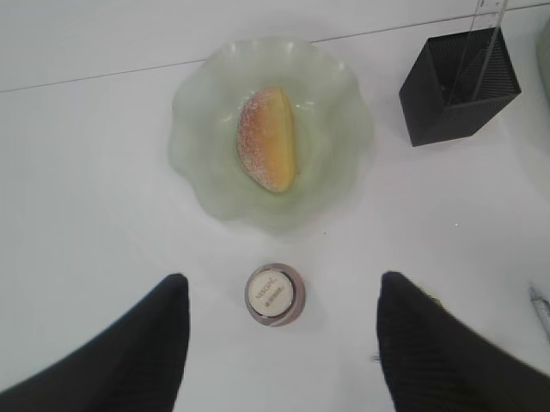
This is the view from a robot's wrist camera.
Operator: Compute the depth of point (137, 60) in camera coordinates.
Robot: 542 mm.
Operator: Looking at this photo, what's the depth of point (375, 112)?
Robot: 510 mm.
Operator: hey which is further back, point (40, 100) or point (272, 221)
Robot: Point (40, 100).
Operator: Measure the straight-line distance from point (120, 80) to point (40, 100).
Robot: 102 mm.
